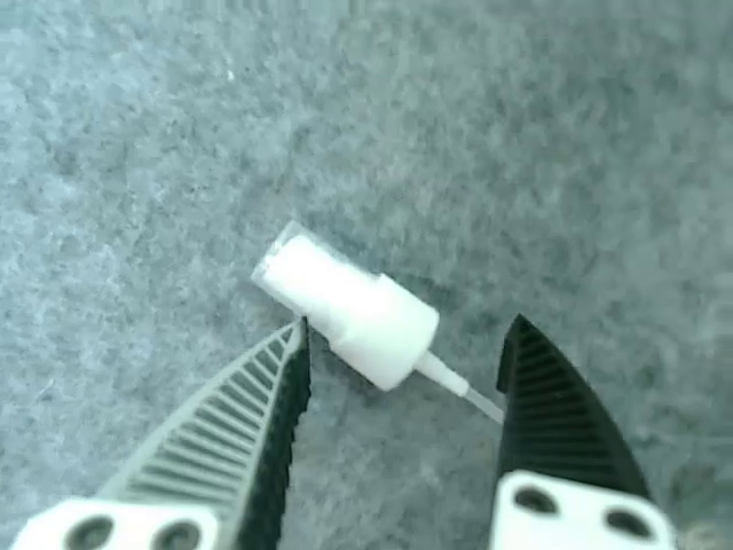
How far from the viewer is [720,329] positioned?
0.15 meters

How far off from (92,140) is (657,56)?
0.15 m

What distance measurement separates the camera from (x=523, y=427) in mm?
92

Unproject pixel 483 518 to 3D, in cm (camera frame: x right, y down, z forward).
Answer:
(3.4, 7.0, 15.0)

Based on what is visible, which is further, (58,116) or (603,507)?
(58,116)

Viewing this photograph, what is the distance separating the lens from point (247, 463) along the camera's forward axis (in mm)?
86

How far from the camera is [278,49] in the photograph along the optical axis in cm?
12.9

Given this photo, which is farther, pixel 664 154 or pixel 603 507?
pixel 664 154

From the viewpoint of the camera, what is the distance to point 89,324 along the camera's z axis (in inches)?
5.26

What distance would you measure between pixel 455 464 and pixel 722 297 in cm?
9.0

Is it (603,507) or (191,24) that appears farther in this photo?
(191,24)

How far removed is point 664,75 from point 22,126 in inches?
6.48

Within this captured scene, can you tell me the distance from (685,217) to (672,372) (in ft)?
0.15

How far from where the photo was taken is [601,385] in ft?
0.48

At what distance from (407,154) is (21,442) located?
127 millimetres

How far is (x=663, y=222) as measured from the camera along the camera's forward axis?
14.3 centimetres

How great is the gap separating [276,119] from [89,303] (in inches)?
2.63

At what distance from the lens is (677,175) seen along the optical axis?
0.464 ft

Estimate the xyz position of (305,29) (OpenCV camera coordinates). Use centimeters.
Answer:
(-1.5, -6.2, 12.9)

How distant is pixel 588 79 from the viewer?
0.446 ft

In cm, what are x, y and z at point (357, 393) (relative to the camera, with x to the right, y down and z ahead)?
(-0.2, 3.2, 14.3)
